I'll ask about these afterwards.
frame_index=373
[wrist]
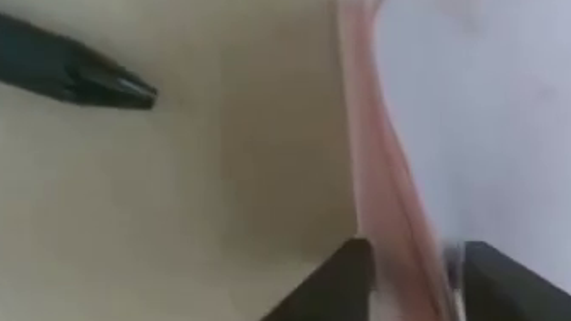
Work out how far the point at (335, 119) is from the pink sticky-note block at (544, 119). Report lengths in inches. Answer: 1.5
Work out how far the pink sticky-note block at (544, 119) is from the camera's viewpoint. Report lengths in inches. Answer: 3.8
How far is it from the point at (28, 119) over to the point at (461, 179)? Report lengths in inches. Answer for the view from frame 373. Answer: 2.9
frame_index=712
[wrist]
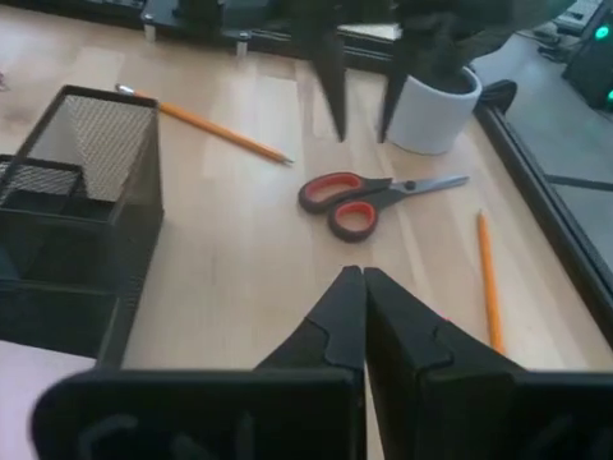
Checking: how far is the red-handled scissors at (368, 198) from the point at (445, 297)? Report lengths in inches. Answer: 4.3
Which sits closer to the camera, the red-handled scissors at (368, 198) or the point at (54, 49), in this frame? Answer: red-handled scissors at (368, 198)
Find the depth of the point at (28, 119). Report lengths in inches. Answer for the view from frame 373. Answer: 3.7
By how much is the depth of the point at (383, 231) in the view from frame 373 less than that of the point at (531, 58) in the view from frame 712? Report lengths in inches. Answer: 121.7
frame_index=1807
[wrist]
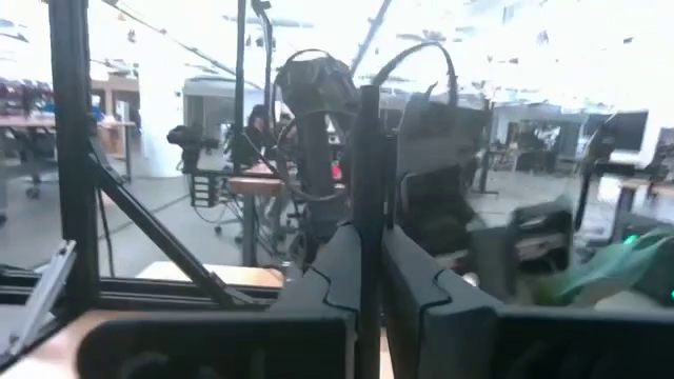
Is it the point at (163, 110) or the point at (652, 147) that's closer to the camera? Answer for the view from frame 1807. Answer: point at (652, 147)
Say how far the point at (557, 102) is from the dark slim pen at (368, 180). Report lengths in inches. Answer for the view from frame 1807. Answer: 201.7
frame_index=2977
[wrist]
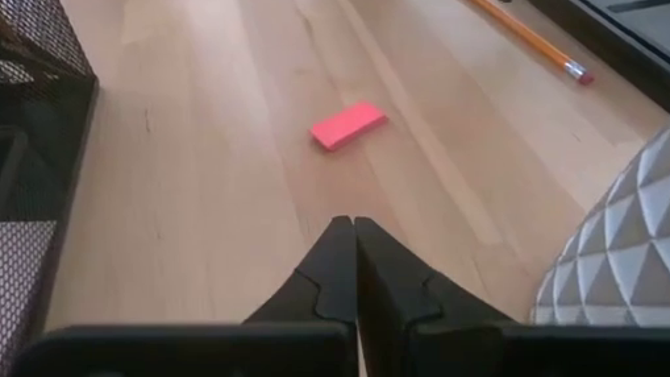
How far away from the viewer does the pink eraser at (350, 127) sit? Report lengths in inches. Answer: 10.0
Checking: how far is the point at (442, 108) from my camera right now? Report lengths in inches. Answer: 10.8
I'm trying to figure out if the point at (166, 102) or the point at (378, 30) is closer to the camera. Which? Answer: point at (166, 102)
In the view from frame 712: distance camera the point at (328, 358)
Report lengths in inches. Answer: 2.5
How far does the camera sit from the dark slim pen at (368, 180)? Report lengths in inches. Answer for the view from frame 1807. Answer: 3.6
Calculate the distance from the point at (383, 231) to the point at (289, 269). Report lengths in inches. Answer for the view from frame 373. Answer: 0.8
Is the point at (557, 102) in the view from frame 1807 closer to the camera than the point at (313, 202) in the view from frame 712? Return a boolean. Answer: false
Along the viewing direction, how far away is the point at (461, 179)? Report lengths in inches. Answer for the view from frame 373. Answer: 3.9
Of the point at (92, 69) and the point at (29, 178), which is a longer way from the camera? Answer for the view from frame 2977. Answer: point at (92, 69)
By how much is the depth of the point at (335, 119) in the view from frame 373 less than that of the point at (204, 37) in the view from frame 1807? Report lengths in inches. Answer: 152.8
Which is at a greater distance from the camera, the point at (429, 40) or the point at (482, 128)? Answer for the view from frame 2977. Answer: point at (429, 40)
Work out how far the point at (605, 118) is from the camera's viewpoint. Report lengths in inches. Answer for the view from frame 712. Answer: 107.5
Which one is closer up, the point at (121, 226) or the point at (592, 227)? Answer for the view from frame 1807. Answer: point at (121, 226)
